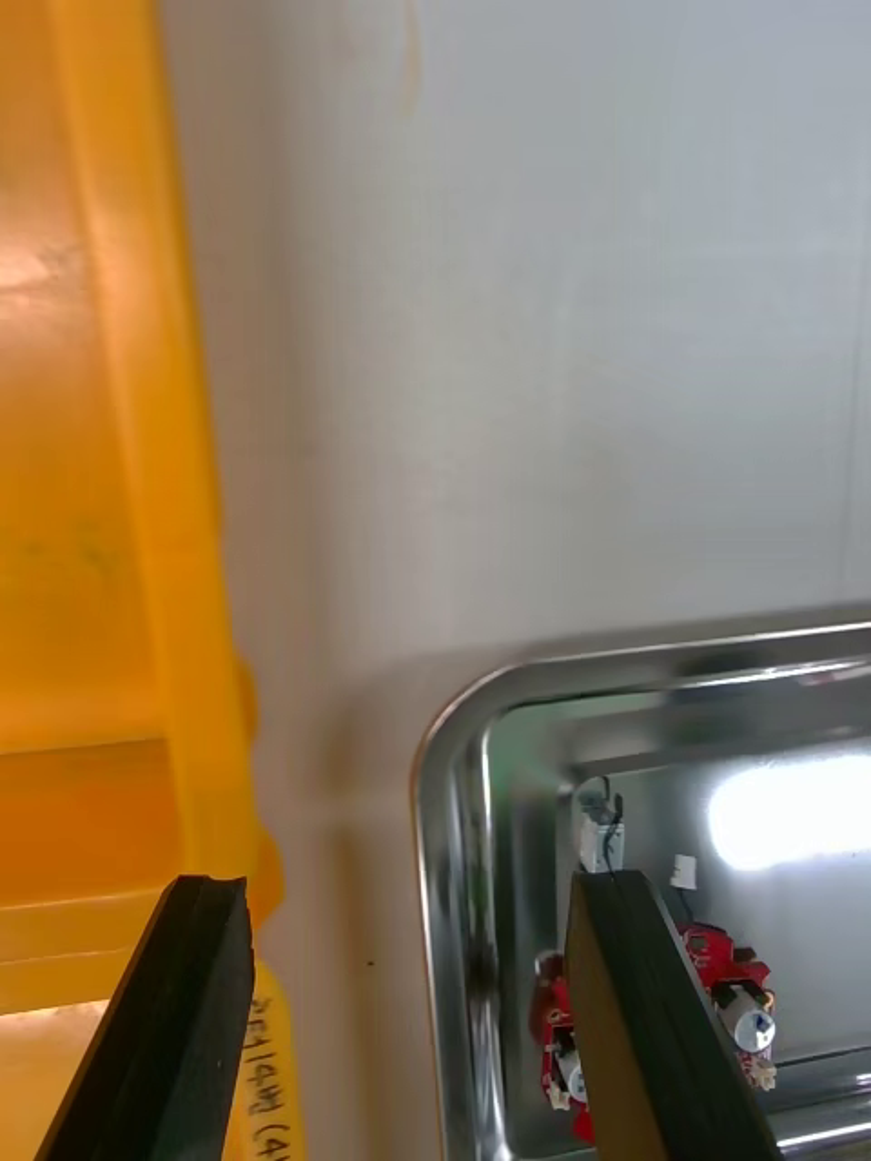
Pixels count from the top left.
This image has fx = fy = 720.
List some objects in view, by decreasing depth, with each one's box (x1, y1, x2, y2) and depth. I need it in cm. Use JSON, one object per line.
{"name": "red electronic component", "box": [530, 923, 775, 1143], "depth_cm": 26.7}
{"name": "small white motor", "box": [715, 985, 777, 1054], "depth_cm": 25.1}
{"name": "silver metal tray", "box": [416, 611, 871, 1161], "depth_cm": 25.0}
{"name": "small white motor", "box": [557, 1050, 588, 1103], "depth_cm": 24.7}
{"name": "yellow plastic bin", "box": [0, 0, 301, 1161], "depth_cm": 22.0}

